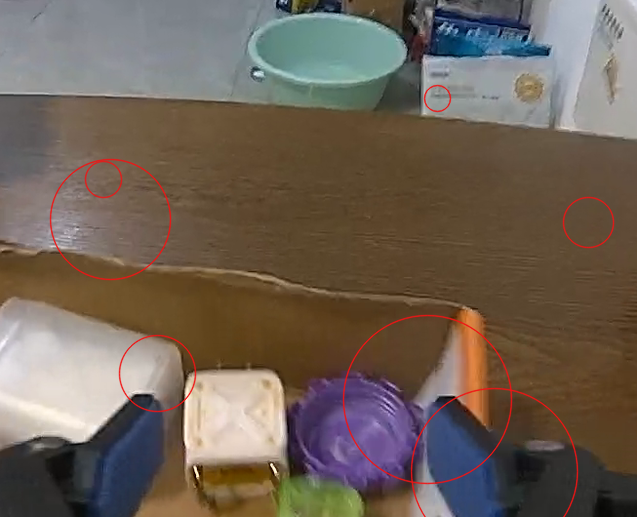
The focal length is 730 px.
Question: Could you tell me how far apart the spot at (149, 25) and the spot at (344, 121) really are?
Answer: I'd say 2050 mm.

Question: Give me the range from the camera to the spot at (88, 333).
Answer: That's 286 mm.

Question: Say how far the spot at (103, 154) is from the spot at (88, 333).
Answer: They're about 199 mm apart.

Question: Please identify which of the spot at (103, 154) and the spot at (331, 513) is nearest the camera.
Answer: The spot at (331, 513) is closer.

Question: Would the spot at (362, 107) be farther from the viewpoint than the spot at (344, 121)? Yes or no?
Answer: Yes.

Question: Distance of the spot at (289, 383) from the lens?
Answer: It's 310 mm away.

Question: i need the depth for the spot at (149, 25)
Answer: 2328 mm from the camera.

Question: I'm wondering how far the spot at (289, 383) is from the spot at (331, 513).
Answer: It comes to 74 mm.

